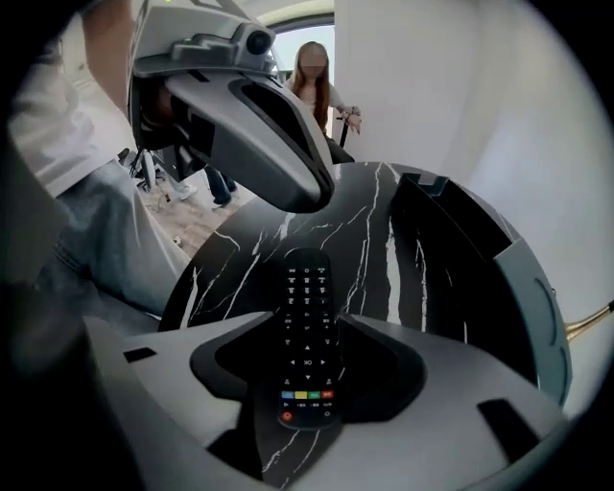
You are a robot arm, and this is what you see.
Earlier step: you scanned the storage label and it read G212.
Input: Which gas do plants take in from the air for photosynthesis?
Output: Carbon dioxide
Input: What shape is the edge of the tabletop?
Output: The tabletop has a curved, rounded edge.
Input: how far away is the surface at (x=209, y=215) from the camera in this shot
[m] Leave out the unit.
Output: 1.5
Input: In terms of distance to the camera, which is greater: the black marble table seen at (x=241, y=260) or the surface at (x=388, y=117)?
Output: surface at (x=388, y=117)
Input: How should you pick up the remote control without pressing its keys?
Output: Grip it gently by its long side edges, keeping your jaws off the buttons.
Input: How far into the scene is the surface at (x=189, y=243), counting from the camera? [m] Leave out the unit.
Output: 1.3
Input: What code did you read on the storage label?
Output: G212
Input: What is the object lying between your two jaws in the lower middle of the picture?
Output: A black remote control
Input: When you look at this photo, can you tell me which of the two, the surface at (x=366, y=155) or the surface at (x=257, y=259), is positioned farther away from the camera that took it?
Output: surface at (x=366, y=155)
